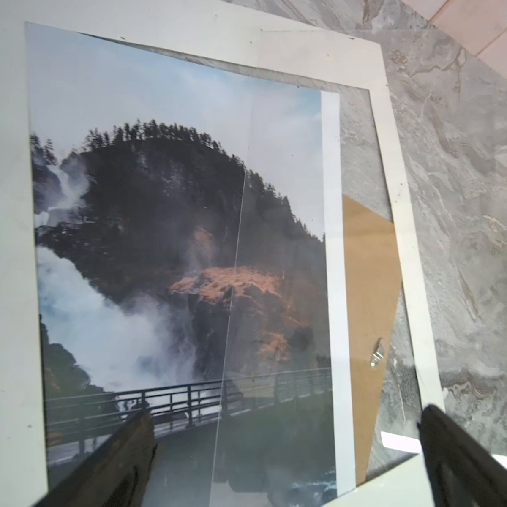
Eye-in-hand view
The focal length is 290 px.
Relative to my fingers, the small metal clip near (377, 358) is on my right.
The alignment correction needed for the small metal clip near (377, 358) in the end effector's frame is 7.6 centimetres to the right and 8.2 centimetres down.
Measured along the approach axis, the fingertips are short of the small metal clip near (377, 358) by 11.2 centimetres.
